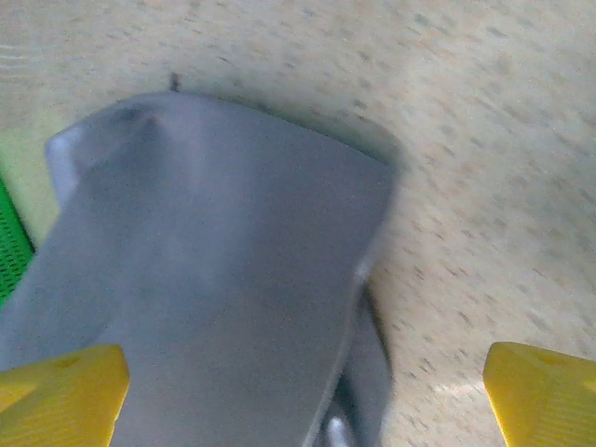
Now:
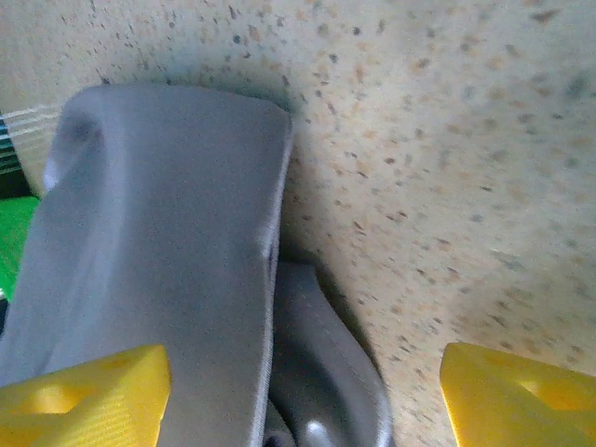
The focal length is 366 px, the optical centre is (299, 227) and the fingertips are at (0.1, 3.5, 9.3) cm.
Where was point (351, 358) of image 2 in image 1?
[377, 370]
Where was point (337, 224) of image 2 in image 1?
[398, 265]
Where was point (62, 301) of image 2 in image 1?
[116, 276]
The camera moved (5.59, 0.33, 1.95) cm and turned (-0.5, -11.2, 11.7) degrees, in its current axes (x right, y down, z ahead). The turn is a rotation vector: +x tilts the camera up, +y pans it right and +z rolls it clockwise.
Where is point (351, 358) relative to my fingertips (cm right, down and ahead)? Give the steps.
Match in image 1: (377, 370)
Lens distortion: small
With the camera's turn undone = (377, 370) rotated by (0.5, 11.2, -11.7) degrees = (485, 349)
Disparity in x = 485 - 351 = 134 px
Pixels from centre = 485 - 299 = 186 px
Depth = (focal length * move right - pixels from centre * move ahead) / disparity = (366 * 5.59 - 186 * 1.95) / 134 = (2045.94 - 362.7) / 134 = 1683.24 / 134 = 12.6 cm
Right of the camera = (x - centre x) * depth / focal length = (351 - 299) * 12.6 / 366 = 1.8 cm
Down from the camera = (y - centre y) * depth / focal length = (358 - 227) * 12.6 / 366 = 4.5 cm
From the fingertips = (right, down, depth) - fingertips = (1.8, 4.5, 12.6) - (0.1, 3.5, 9.3) = (1.7, 1.0, 3.3) cm
Between the fingers? no
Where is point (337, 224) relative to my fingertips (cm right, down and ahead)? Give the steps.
Match in image 1: (398, 265)
Lens distortion: small
With the camera's turn undone = (398, 265) rotated by (0.5, 11.2, -11.7) degrees = (486, 234)
Disparity in x = 486 - 337 = 149 px
Pixels from centre = 486 - 299 = 187 px
Depth = (focal length * move right - pixels from centre * move ahead) / disparity = (366 * 5.59 - 187 * 1.95) / 149 = (2045.94 - 364.65) / 149 = 1681.29 / 149 = 11.3 cm
Right of the camera = (x - centre x) * depth / focal length = (337 - 299) * 11.3 / 366 = 1.2 cm
Down from the camera = (y - centre y) * depth / focal length = (224 - 227) * 11.3 / 366 = -0.1 cm
From the fingertips = (right, down, depth) - fingertips = (1.2, -0.1, 11.3) - (0.1, 3.5, 9.3) = (1.1, -3.6, 2.0) cm
Between the fingers? no
